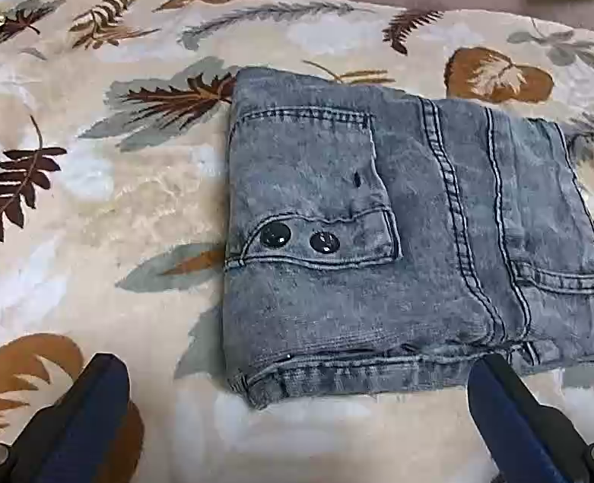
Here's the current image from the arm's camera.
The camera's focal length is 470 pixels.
1. Okay, the leaf-print blanket at <7, 258> versus the spot at pixel <474, 455>: which one's closer to the camera?
spot at pixel <474, 455>
2. Determine the additional camera distance of the spot at pixel <201, 81> over the spot at pixel <493, 274>. (in cm) Leave out the unit.
17.0
3. Give me the range from the camera to the grey denim pants at <404, 227>. (in cm) Leave out the unit.
23.0
4. Which object has the greater depth, the spot at pixel <155, 3> or the spot at pixel <169, 422>?
spot at pixel <155, 3>
5. Give the 3D distance separating the grey denim pants at <404, 227> and the leaf-print blanket at <7, 258>. (in cm) Leave out the unit.
24.3
6. Assess if the spot at pixel <370, 104> is at a larger distance from the camera than the spot at pixel <35, 276>.
Yep
